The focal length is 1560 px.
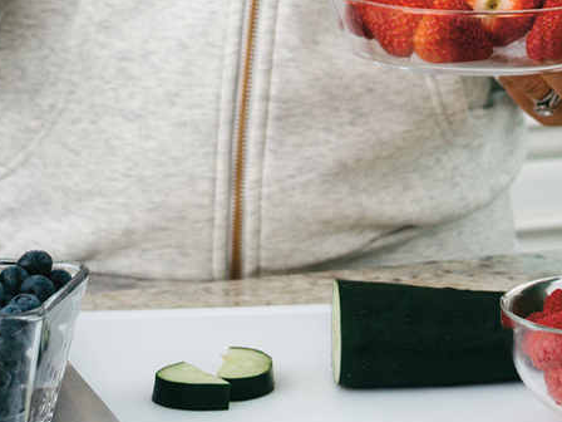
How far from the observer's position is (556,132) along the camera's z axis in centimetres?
237

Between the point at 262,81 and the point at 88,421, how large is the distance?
19.4 inches

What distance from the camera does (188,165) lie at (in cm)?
126

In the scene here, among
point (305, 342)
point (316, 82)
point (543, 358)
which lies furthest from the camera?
point (316, 82)

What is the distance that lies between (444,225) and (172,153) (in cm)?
25

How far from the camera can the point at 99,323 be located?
3.27ft

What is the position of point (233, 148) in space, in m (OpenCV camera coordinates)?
(-0.04, -0.05, 1.27)

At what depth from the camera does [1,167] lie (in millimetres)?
1312

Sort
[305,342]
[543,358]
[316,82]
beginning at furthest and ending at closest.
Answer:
1. [316,82]
2. [305,342]
3. [543,358]

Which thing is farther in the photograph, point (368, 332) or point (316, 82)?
point (316, 82)

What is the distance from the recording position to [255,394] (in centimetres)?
88

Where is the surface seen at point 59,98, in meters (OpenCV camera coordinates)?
(-0.18, -0.09, 1.28)

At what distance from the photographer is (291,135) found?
1265 millimetres

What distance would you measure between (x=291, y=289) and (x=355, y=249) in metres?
0.22

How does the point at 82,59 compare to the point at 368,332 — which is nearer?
the point at 368,332

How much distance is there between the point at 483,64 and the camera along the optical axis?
3.64 feet

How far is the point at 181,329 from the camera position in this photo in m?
1.00

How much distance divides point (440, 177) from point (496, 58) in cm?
23

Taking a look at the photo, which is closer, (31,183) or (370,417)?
(370,417)

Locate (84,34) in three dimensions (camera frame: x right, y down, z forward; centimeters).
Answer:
(-16, -14, 126)

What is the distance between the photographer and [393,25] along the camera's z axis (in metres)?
1.10

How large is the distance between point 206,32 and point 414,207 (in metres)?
0.23

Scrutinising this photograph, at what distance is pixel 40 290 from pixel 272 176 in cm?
54
